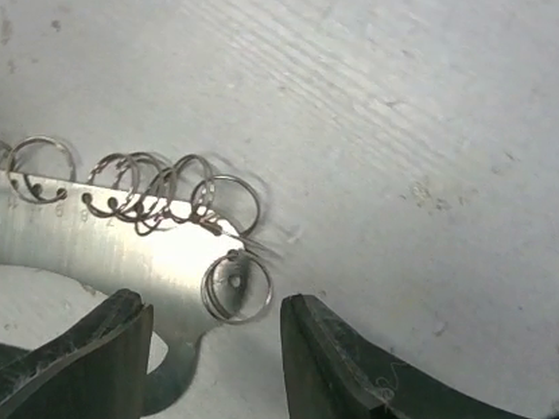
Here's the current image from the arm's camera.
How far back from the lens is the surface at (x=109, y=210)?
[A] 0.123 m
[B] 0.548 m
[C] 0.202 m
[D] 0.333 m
C

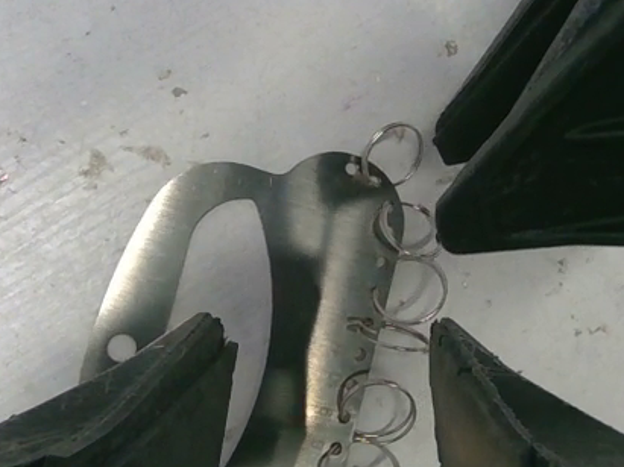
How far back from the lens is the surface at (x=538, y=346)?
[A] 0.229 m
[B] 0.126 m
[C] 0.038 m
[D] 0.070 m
A

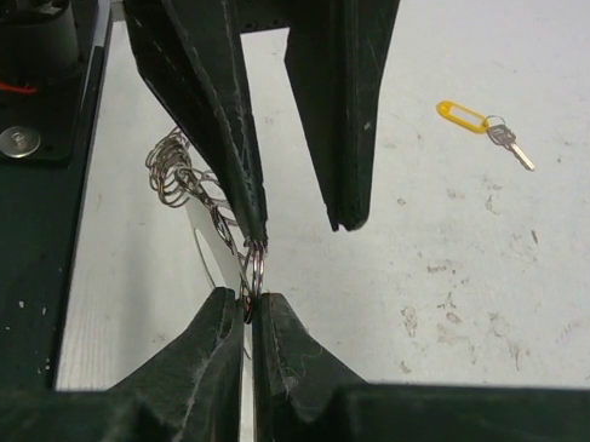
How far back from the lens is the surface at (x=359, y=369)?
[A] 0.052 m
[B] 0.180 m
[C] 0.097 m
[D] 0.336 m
D

